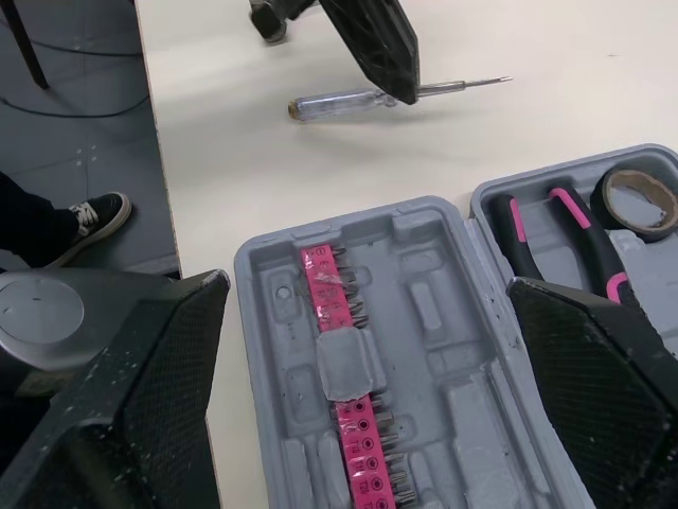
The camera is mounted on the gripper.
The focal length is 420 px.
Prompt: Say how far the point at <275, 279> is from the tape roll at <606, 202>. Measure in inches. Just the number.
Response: 7.2

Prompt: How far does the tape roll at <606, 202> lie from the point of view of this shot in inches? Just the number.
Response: 8.7

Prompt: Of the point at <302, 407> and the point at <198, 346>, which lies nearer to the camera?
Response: point at <198, 346>

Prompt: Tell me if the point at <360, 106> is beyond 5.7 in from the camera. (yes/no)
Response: Yes.

